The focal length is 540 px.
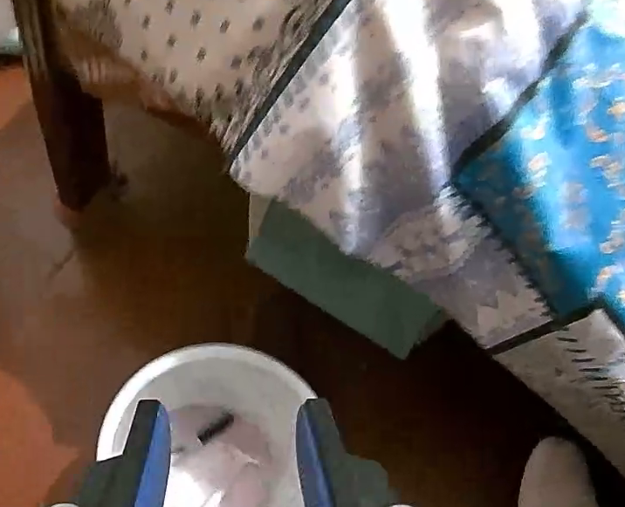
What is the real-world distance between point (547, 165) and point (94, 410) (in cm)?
49.4

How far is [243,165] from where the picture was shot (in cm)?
28.2

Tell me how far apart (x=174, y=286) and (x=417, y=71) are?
440mm

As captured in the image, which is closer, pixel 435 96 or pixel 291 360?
pixel 435 96

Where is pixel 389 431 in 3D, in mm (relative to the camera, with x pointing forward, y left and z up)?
(607, -95, -207)

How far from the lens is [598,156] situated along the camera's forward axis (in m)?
0.27

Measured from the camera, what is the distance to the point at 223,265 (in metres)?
0.65

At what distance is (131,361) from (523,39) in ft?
1.64

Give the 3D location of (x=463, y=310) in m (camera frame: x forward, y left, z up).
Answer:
(0.335, -0.097, -0.035)

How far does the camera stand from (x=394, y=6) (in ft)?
0.78

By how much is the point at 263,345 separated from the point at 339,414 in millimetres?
120

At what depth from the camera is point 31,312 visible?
55.6cm

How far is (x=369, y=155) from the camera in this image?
28.2cm

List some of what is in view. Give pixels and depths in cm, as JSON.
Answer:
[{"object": "black marker", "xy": [215, 426], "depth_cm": 50.7}, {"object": "white bin", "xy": [217, 351], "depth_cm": 40.4}]

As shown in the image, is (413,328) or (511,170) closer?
(511,170)

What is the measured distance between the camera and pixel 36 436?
0.50 metres

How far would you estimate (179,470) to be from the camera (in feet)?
1.63

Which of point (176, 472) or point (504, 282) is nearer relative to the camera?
point (504, 282)
